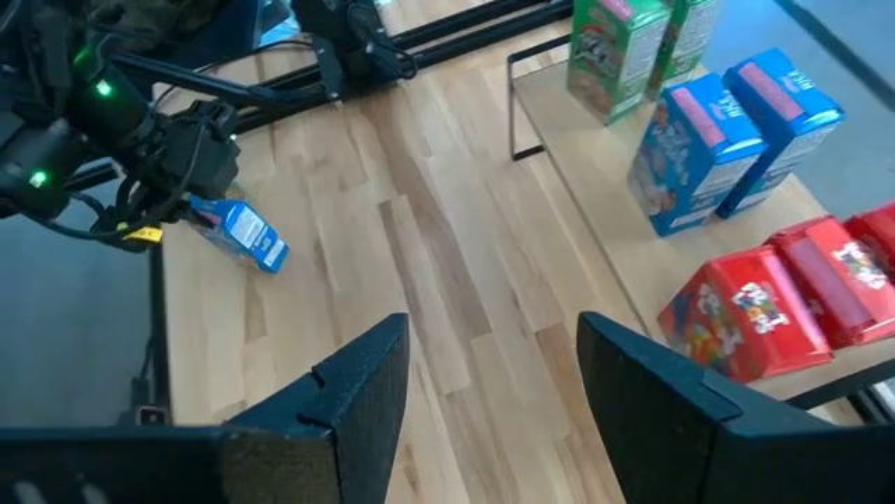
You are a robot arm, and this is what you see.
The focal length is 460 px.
gripper-frame offset to the green box located at (617, 25)? Tell me briefly.
The fingertips need to go 12.4 cm right, 10.1 cm up and 32.7 cm forward.
Measured only along the gripper's pointing direction, how far away from the fingertips is the red box located at (737, 322)? Tell me briefly.
Looks like 13.9 cm.
Which way is the red box located at (737, 322), left or right of the gripper jaws? Tell me briefly.
The red box located at (737, 322)? right.
